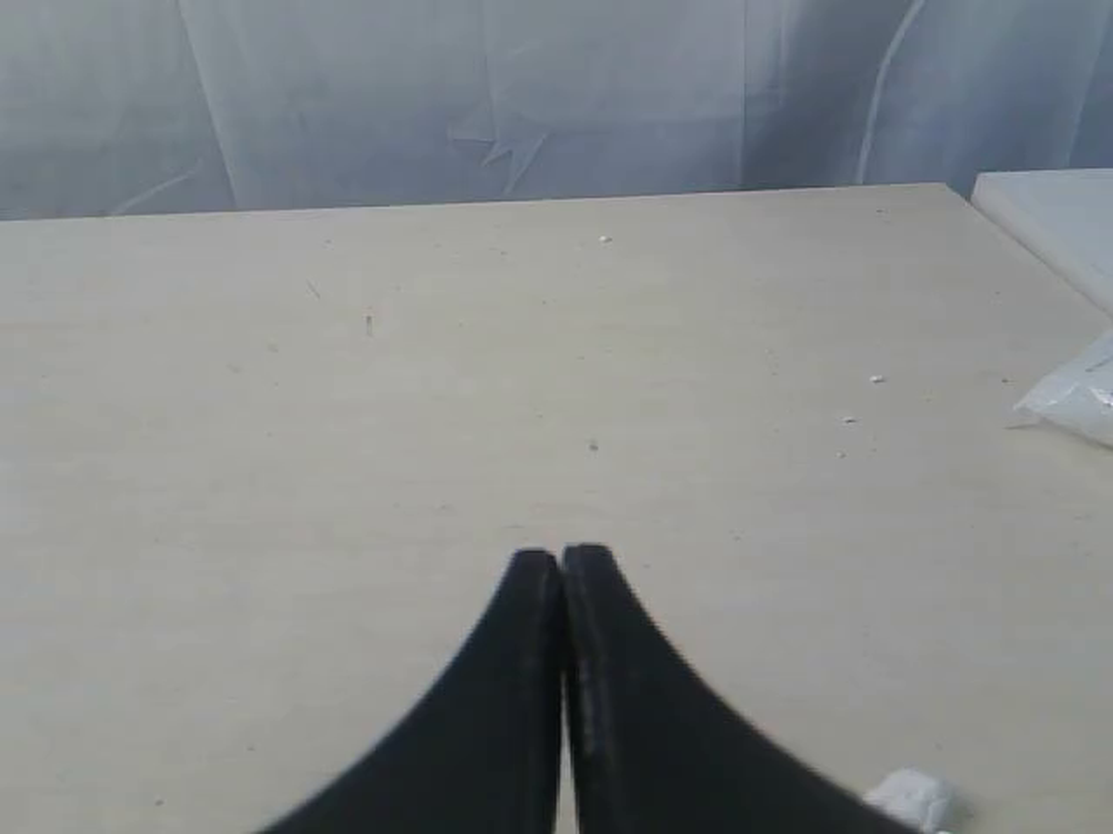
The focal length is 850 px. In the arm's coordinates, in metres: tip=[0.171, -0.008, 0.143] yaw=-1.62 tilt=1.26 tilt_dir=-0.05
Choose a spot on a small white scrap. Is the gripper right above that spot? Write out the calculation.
Small white scrap: pixel (913, 801)
Going straight down, the gripper lands: below the image
Gap right in the image ≈ 0.113 m
Gap up in the image ≈ 0.054 m
Image right, in the arm's axes = (cos(yaw), sin(yaw)) = (cos(-1.62), sin(-1.62)) = (-0.049, -0.999)
Image up, in the arm's axes = (-sin(yaw), cos(yaw)) = (0.999, -0.049)
Move = gap right × image right + gap up × image up = 0.113 × (-0.049, -0.999) + 0.054 × (0.999, -0.049) = (0.048, -0.116) m
Target = tip + move = (0.171, -0.008) + (0.048, -0.116) = (0.219, -0.124) m
Distance to move = √(0.048² + (-0.116)²) = 0.126 m
Lined up (within 0.02 m)? 0.126 ≥ 0.02, so no
